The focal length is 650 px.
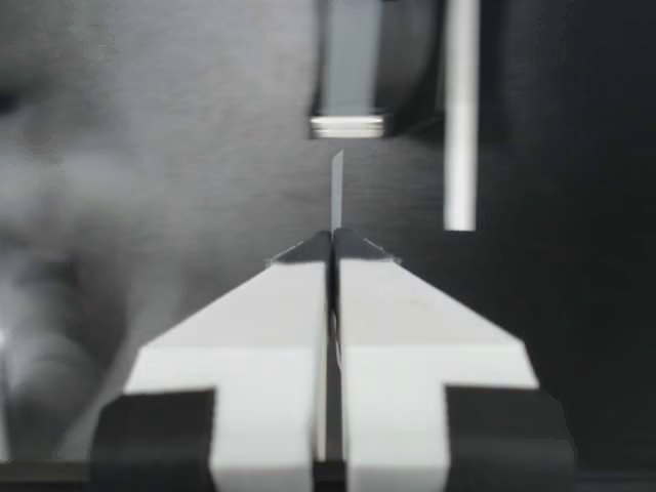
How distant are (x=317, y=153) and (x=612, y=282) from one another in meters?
0.149

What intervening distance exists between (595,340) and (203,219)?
208 mm

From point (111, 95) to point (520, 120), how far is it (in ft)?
0.733

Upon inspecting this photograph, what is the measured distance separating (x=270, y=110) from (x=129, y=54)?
0.091 m

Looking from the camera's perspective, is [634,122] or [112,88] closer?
[634,122]

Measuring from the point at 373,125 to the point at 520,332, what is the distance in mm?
124

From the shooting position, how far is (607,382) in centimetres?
29.3

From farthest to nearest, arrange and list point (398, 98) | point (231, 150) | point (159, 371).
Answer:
point (231, 150)
point (398, 98)
point (159, 371)

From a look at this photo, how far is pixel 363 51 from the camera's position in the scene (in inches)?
10.04

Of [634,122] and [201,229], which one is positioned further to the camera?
[201,229]

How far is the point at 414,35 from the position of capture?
256mm

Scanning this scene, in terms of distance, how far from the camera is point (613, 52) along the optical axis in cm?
26.3

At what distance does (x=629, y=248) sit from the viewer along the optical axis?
0.278 metres

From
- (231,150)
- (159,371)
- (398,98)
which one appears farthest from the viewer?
(231,150)

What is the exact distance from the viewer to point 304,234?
33.7 centimetres

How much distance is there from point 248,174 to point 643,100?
0.188 m

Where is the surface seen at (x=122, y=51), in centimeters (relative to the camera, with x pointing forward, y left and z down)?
(35.9, 11.1, -11.2)

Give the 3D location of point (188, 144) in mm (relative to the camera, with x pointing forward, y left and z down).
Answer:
(354, 74, -61)

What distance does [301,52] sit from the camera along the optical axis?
0.318 m

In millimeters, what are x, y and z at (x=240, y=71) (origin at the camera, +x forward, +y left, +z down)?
(333, 43, -94)

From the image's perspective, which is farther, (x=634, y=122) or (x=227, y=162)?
(x=227, y=162)

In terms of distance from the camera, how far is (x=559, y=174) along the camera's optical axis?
28.2cm

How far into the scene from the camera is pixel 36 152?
0.397 metres
